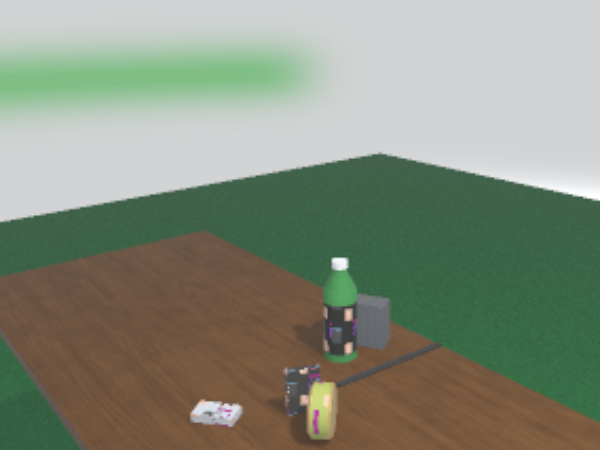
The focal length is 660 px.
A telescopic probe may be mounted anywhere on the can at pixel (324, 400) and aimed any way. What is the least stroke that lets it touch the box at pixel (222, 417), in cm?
12.2 cm.

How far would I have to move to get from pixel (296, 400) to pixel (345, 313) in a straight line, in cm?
19.9 cm.

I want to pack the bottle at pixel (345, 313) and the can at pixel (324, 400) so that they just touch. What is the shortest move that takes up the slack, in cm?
17.9 cm.

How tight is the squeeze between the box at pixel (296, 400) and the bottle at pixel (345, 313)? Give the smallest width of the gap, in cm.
14.7 cm.

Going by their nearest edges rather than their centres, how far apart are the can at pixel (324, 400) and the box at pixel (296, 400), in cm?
2.0 cm.

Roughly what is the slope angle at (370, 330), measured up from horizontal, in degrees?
90°.

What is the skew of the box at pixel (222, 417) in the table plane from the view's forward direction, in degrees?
74°.

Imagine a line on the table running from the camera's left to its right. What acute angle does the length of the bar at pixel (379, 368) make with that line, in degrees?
33°.

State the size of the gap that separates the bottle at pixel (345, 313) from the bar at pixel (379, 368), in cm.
4.8 cm.

